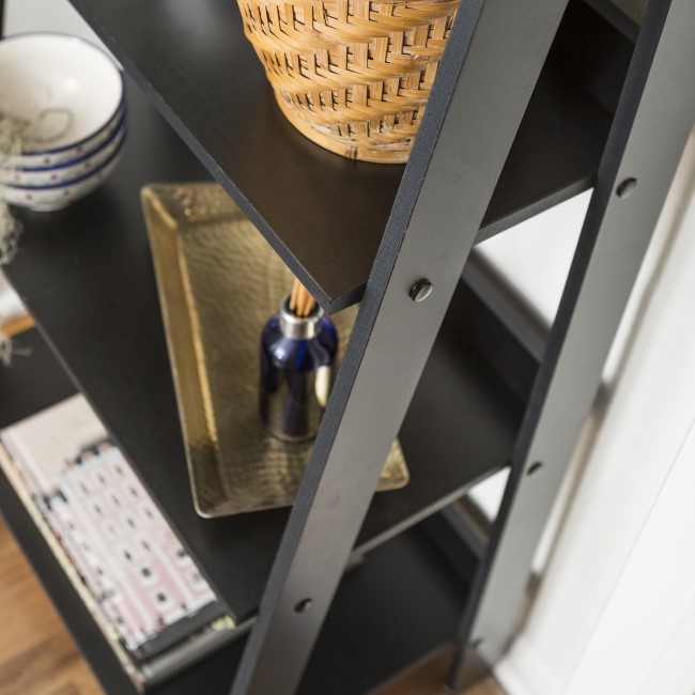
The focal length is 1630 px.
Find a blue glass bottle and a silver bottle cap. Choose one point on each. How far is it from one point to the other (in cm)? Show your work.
Blue glass bottle: pixel (296, 372), depth ≈ 133.6 cm
Silver bottle cap: pixel (298, 322), depth ≈ 130.2 cm
Gap across the image ≈ 4.1 cm
Depth gap = 133.6 − 130.2 = 3.4 cm
Distance = √(gap across the image² + depth gap²) = √(4.1² + 3.4²) = 5.3 cm
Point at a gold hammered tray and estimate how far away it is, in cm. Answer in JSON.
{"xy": [226, 348], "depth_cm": 145.5}
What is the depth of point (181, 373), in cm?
142.2
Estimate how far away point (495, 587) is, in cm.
156.3
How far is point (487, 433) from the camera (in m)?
1.40
